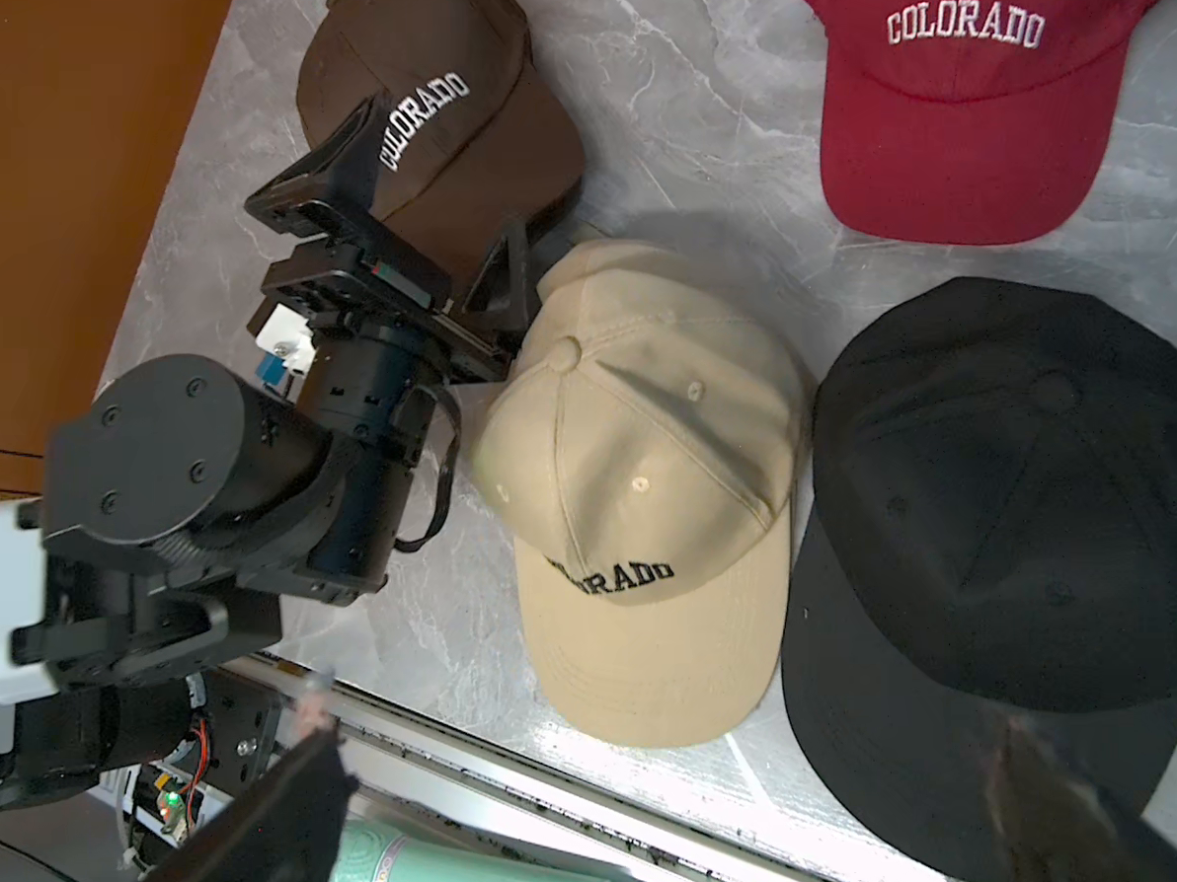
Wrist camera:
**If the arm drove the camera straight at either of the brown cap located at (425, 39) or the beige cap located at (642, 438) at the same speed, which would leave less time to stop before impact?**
the beige cap

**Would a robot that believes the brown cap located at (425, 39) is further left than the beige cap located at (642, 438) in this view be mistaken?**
no

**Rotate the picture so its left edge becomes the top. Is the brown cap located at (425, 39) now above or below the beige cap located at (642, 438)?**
above

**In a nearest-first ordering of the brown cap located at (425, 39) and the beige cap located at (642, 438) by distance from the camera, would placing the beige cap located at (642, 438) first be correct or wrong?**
correct

